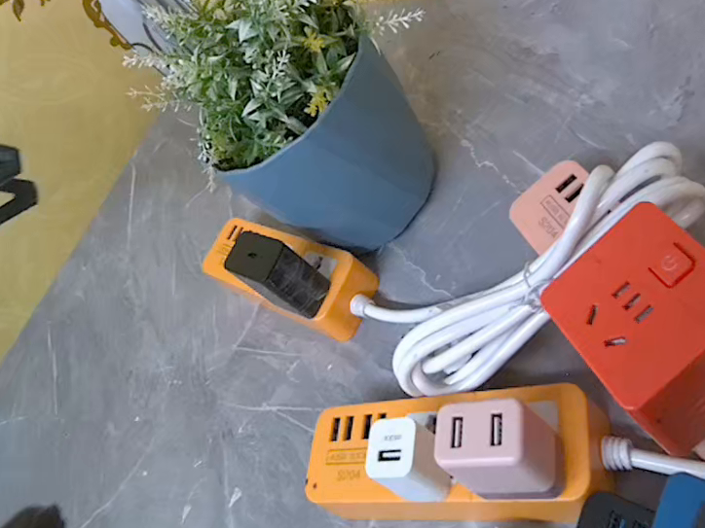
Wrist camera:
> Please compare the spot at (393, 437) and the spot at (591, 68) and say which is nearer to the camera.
the spot at (393, 437)
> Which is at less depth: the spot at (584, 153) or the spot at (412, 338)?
the spot at (412, 338)
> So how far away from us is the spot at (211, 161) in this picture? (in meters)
0.412 m
